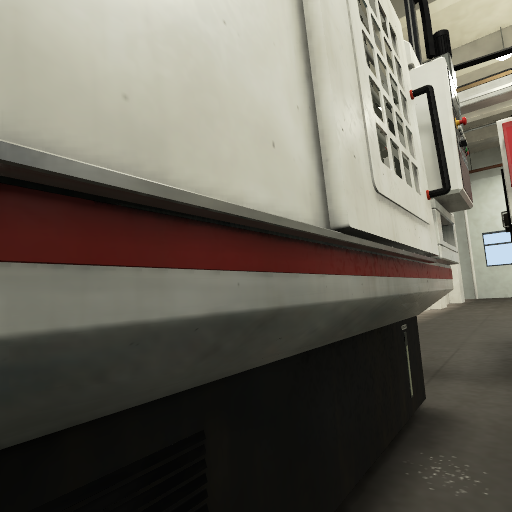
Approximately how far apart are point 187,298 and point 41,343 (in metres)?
0.150

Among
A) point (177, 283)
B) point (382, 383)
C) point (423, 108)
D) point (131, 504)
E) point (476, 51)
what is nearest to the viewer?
point (177, 283)

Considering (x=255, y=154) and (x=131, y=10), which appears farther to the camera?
(x=255, y=154)

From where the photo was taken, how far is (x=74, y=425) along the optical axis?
1.534ft

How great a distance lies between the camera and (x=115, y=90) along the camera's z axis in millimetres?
357

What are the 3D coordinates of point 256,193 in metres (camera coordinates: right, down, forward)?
(0.001, -0.095, 0.532)

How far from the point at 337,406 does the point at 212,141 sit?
0.937 meters

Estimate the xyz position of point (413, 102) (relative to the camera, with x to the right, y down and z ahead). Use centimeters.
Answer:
(69.4, -67.7, 154.0)

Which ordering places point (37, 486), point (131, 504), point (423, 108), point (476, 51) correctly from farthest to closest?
point (476, 51) > point (423, 108) > point (131, 504) > point (37, 486)

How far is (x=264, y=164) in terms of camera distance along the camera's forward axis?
56.3 centimetres

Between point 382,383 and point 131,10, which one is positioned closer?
point 131,10

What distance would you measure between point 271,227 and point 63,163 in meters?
0.303

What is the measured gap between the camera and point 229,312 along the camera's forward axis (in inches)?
17.76

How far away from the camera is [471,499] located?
3.653 ft

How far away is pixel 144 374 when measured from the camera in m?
0.458

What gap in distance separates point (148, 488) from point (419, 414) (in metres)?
1.776

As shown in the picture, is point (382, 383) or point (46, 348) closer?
point (46, 348)

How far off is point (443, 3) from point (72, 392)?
31.894 feet

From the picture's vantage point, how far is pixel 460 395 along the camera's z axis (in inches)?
85.59

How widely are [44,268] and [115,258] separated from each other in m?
0.062

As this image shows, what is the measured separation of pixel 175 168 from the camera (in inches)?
16.00

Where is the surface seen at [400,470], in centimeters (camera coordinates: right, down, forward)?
(54.5, 80.9, 131.8)

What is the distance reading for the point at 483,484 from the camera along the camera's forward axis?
1.193 m
